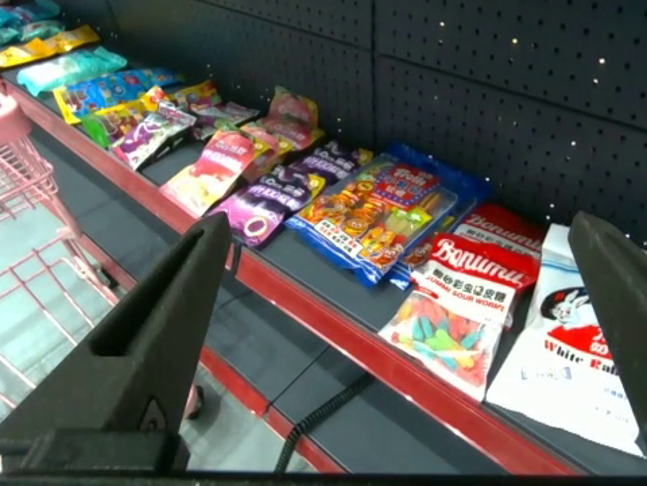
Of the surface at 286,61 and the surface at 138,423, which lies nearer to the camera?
surface at 138,423
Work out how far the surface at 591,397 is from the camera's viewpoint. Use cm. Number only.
40.1
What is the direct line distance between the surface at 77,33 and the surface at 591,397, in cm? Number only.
139.6
